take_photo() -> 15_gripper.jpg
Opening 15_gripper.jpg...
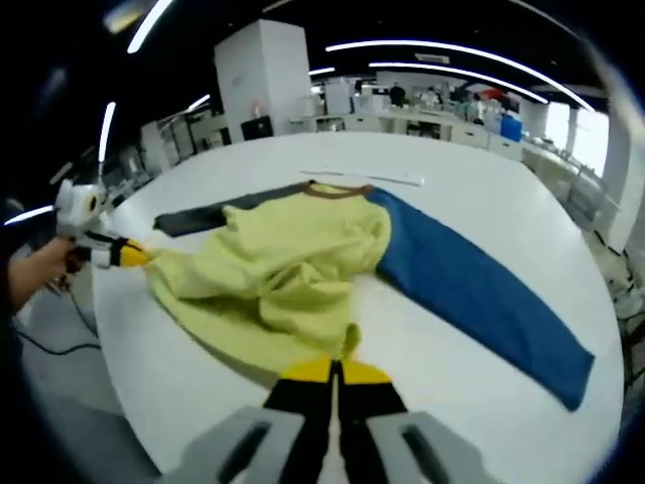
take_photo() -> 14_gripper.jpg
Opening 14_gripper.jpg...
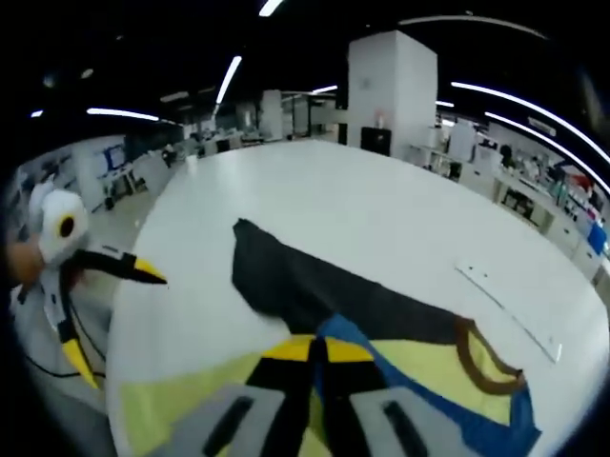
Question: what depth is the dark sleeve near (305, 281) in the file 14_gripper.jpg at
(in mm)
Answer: Around 261 millimetres

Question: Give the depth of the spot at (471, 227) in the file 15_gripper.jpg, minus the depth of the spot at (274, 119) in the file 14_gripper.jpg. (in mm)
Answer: -4797 millimetres

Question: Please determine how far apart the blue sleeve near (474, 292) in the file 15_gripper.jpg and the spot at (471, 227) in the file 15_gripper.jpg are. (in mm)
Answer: Around 135 millimetres

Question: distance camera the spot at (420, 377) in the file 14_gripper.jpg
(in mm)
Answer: Around 149 millimetres

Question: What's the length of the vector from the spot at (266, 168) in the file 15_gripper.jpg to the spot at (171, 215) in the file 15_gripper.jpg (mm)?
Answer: Around 300 millimetres

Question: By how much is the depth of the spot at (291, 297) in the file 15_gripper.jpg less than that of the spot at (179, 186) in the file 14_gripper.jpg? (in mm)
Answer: 515 millimetres

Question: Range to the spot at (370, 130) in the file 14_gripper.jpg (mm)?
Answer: Around 2184 millimetres

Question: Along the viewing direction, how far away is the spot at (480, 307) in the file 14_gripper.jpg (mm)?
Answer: Around 211 millimetres

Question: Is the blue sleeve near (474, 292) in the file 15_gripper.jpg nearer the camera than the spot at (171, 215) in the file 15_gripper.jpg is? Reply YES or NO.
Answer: YES

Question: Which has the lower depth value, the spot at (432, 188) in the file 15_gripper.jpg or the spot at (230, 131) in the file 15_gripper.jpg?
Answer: The spot at (432, 188) in the file 15_gripper.jpg

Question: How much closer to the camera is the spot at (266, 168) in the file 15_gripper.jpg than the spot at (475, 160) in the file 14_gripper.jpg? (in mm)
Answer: 902 millimetres

